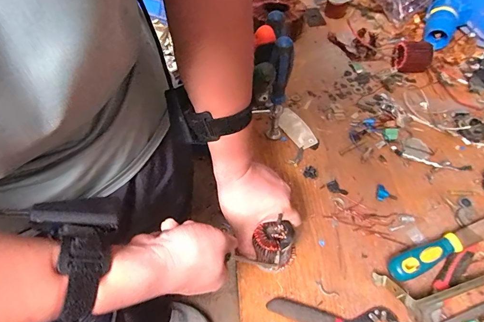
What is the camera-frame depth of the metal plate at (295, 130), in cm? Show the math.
Edges: (281, 110), (316, 147)
Real size parallel to the image plane ≈ 9.2 cm
Size in pixels = √((316 - 281)² + (147 - 110)²) = 51 px
Focal length ≈ 340 px
Distance from the camera = focal length · real size / size in pixels = 340 · 9.2 / 51 = 61.3 cm
